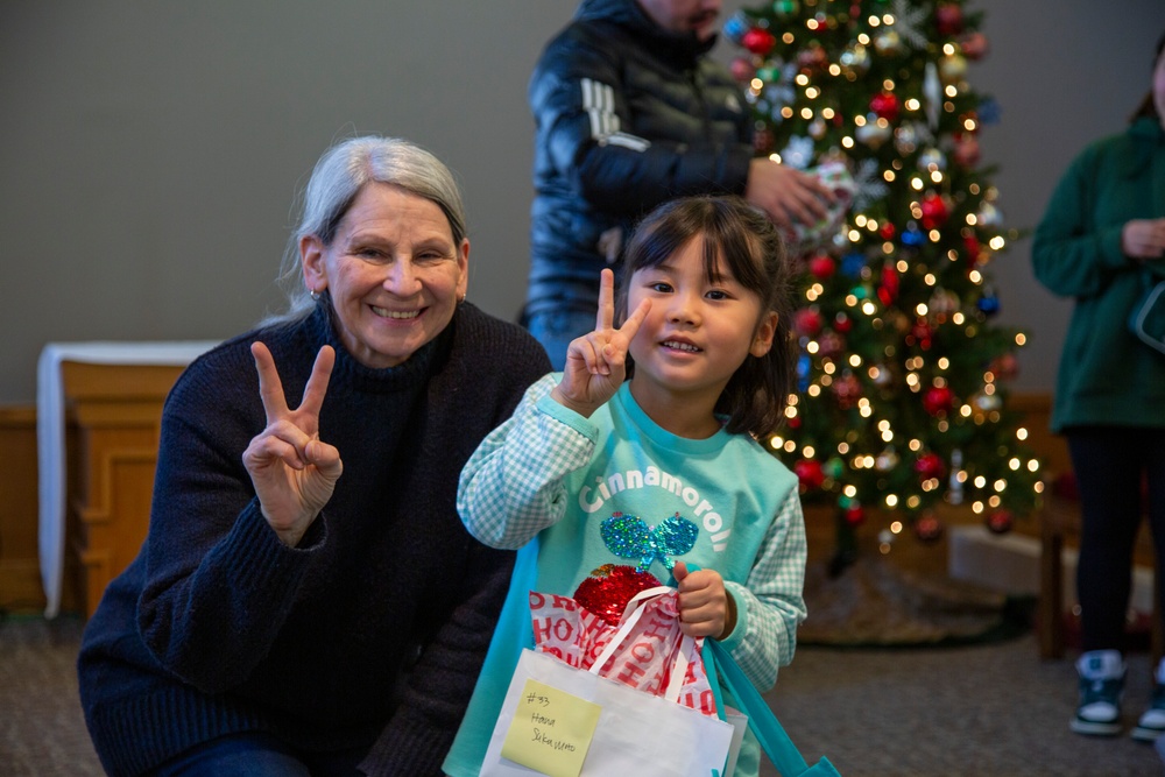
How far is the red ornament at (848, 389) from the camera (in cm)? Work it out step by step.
Opposite edges: (843, 375), (855, 405)
Actual span: about 10.2 cm
Span in the image = sqrt((855 - 843)^2 + (405 - 375)^2) = 32 px
Focal length: about 1210 px
Depth = focal length * actual span / span in the image = 1210 * 10.2 / 32 = 385.7 cm
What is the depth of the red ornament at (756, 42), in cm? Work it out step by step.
Opposite edges: (743, 35), (774, 45)
Actual span: about 10.3 cm
Span in the image = sqrt((774 - 743)^2 + (45 - 35)^2) = 33 px
Depth = focal length * actual span / span in the image = 1210 * 10.3 / 33 = 377.7 cm
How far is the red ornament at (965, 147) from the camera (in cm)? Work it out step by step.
Opposite edges: (967, 132), (967, 166)
Actual span: about 11.1 cm
Span in the image = 166 - 132 = 34 px
Depth = focal length * actual span / span in the image = 1210 * 11.1 / 34 = 395.0 cm
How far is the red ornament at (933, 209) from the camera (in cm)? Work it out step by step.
Opposite edges: (935, 193), (935, 228)
Actual span: about 11.0 cm
Span in the image = 228 - 193 = 35 px
Depth = focal length * actual span / span in the image = 1210 * 11.0 / 35 = 380.3 cm
